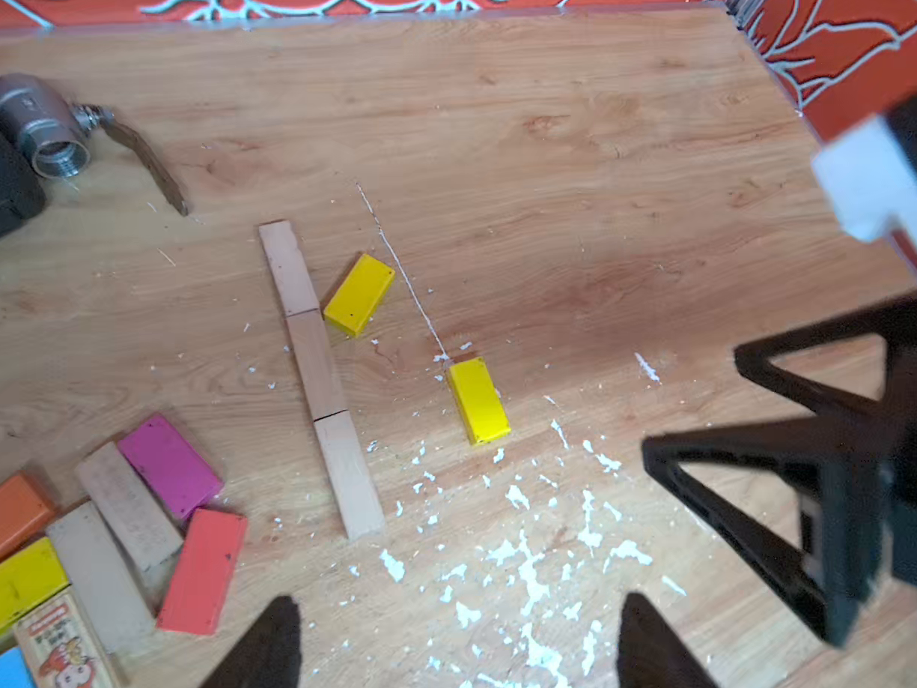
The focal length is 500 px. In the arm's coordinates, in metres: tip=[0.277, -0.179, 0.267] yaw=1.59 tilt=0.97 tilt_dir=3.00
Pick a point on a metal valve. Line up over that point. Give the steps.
Metal valve: pixel (43, 127)
Where the gripper would land: (367, 616)
Error right in the picture ≈ -0.249 m
Error up in the picture ≈ 0.282 m
Picture right, in the arm's axes = (cos(yaw), sin(yaw)) = (cos(1.59), sin(1.59)) = (-0.019, 1.000)
Picture up, in the arm's axes = (-sin(yaw), cos(yaw)) = (-1.000, -0.019)
Move = error right × picture right + error up × picture up = -0.249 × (-0.019, 1.000) + 0.282 × (-1.000, -0.019) = (-0.277, -0.254) m
Goal = tip + move = (0.277, -0.179) + (-0.277, -0.254) = (0.000, -0.433) m
Distance to move = √((-0.277)² + (-0.254)²) = 0.376 m
Lined up before the move (within 0.02 m)? 0.376 ≥ 0.02, so no
